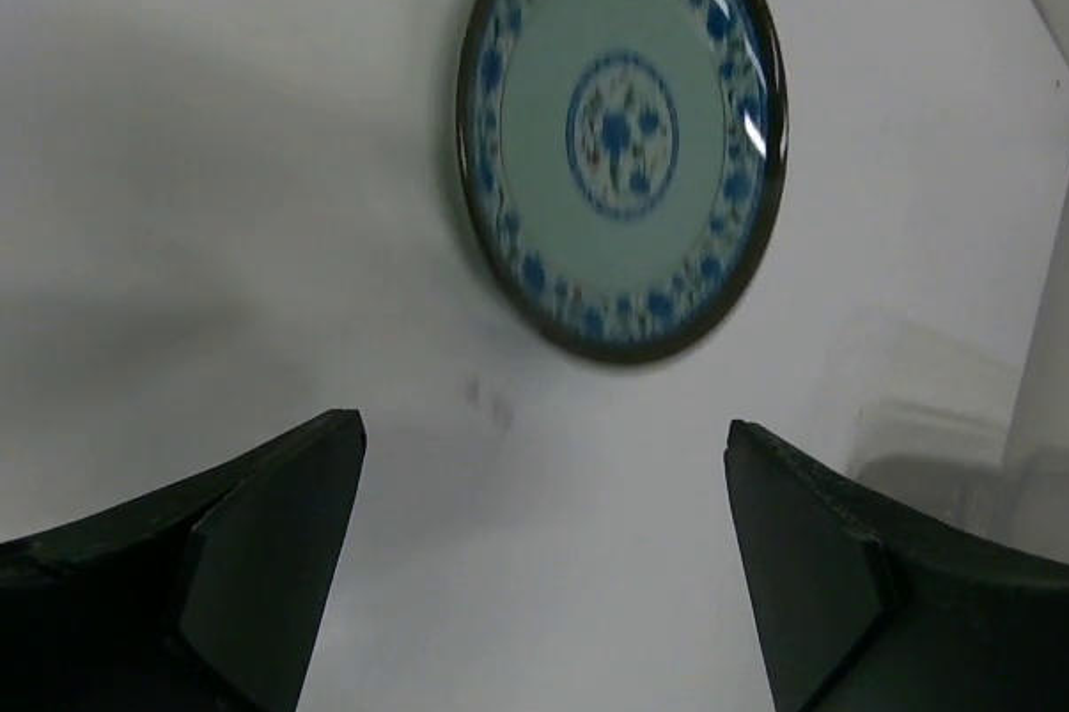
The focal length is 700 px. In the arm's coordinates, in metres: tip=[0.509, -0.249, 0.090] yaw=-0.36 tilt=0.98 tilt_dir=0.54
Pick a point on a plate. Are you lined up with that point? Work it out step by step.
Plate: pixel (624, 101)
Going straight down, the gripper lands at: (384, 381)
Error right in the picture ≈ 0.091 m
Error up in the picture ≈ 0.087 m
Picture right, in the arm's axes = (cos(yaw), sin(yaw)) = (cos(-0.36), sin(-0.36)) = (0.936, -0.352)
Picture up, in the arm's axes = (-sin(yaw), cos(yaw)) = (0.352, 0.936)
Move = error right × picture right + error up × picture up = 0.091 × (0.936, -0.352) + 0.087 × (0.352, 0.936) = (0.116, 0.049) m
New position = tip + move = (0.509, -0.249) + (0.116, 0.049) = (0.625, -0.200) m
Length of the move = √(0.116² + 0.049²) = 0.126 m
Lined up (within 0.02 m)? 0.126 ≥ 0.02, so no
